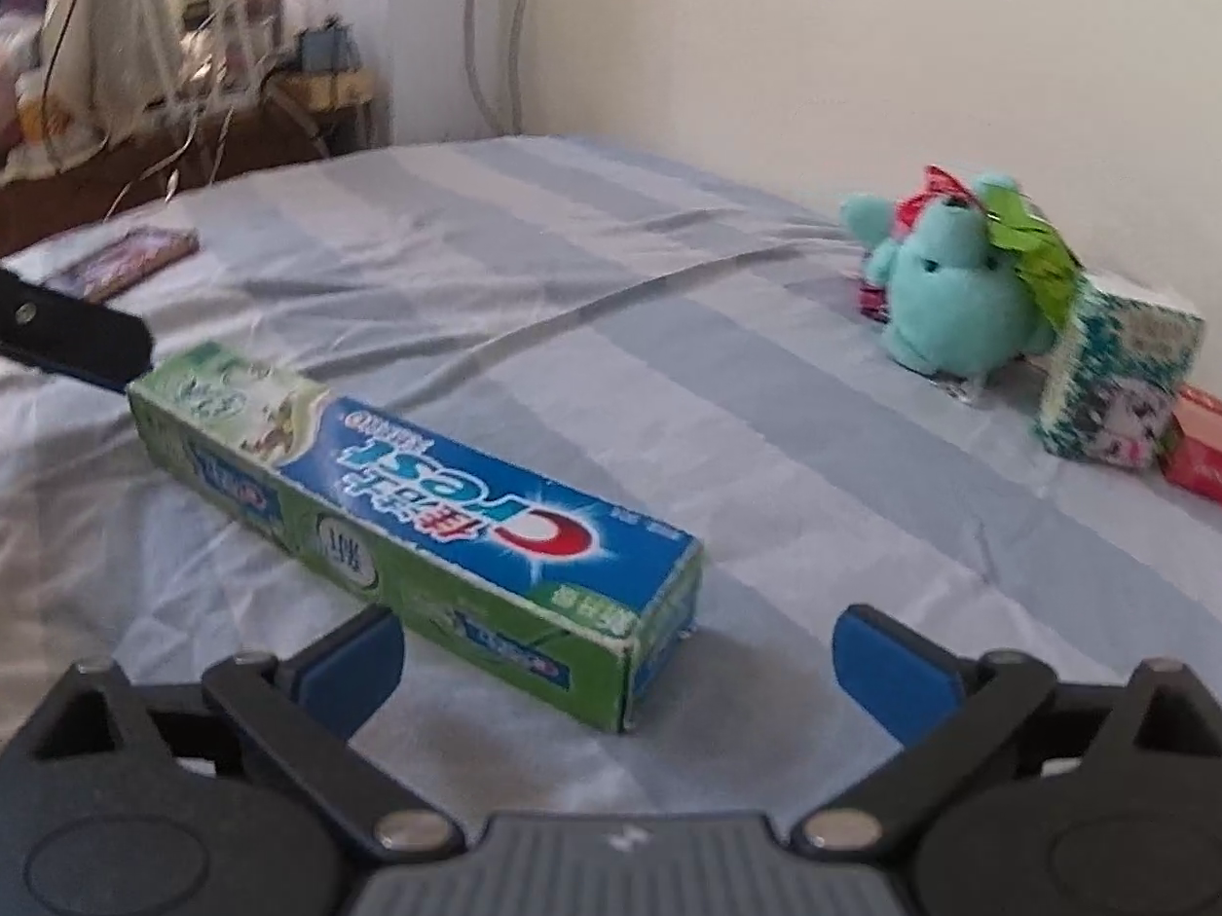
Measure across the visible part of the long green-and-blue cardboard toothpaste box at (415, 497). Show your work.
Physical size ≈ 4.8 cm
Opposite edges: (365, 599), (446, 437)
Apparent size = √((446 - 365)² + (599 - 437)²) = 181 px
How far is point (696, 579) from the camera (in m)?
0.170
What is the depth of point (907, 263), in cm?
30.8
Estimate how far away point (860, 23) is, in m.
0.453
